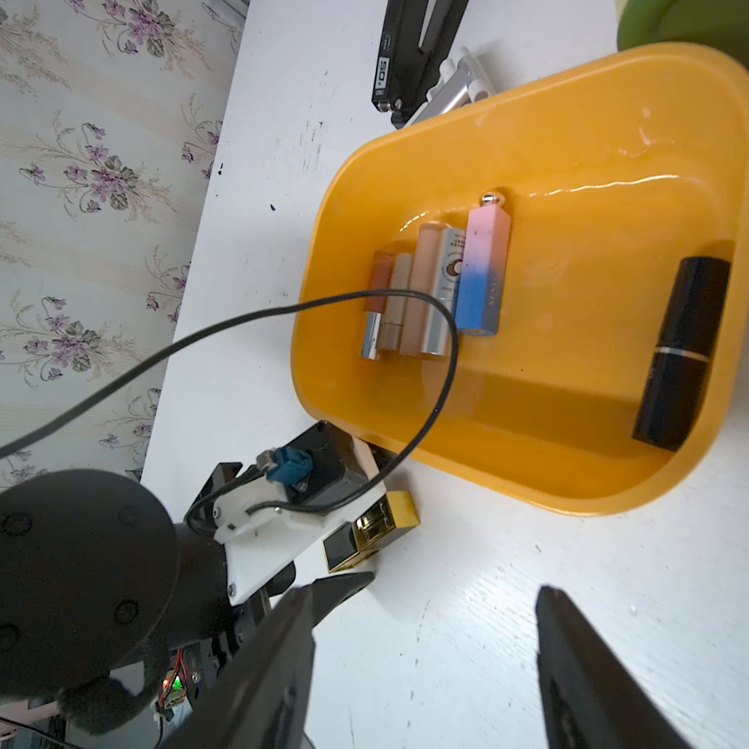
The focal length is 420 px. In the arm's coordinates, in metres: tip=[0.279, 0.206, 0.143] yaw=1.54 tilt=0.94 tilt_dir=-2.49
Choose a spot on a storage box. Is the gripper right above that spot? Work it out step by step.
Storage box: pixel (746, 130)
Spot straight below the gripper: (611, 540)
Offset right in the image ≈ 0.071 m
Offset up in the image ≈ 0.130 m
Image right, in the arm's axes = (cos(yaw), sin(yaw)) = (cos(1.54), sin(1.54)) = (0.031, 1.000)
Image up, in the arm's axes = (-sin(yaw), cos(yaw)) = (-1.000, 0.031)
Move = offset right * image right + offset up * image up = 0.071 * (0.031, 1.000) + 0.130 * (-1.000, 0.031) = (-0.128, 0.075) m
New position = tip + move = (0.279, 0.206) + (-0.128, 0.075) = (0.151, 0.281) m
Distance to move = sqrt((-0.128)^2 + 0.075^2) = 0.148 m
Lined up (within 0.02 m)? 0.148 >= 0.02, so no
